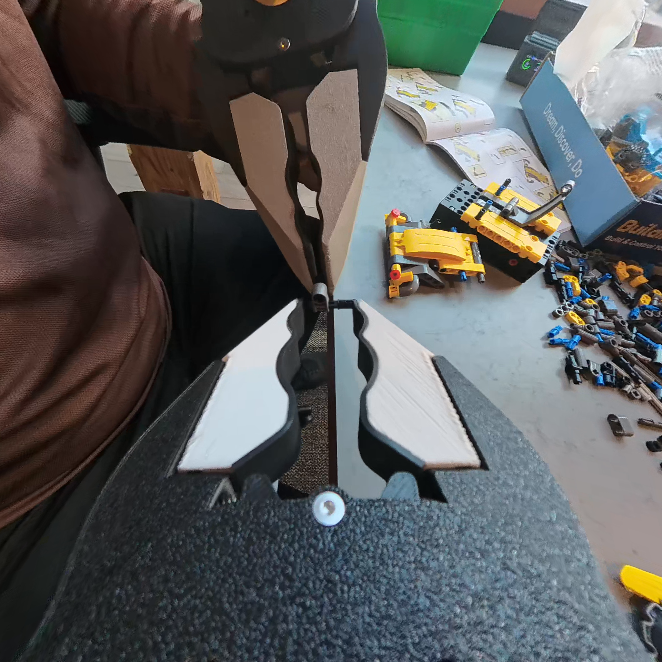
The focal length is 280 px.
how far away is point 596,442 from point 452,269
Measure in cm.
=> ~15.7 centimetres.
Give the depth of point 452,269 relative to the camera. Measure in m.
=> ~0.228 metres.
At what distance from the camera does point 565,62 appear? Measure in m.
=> ~0.322 metres.
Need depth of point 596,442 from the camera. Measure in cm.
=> ~19.2 centimetres.
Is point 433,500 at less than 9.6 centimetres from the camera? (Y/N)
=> Y.
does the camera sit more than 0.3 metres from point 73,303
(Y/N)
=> N.
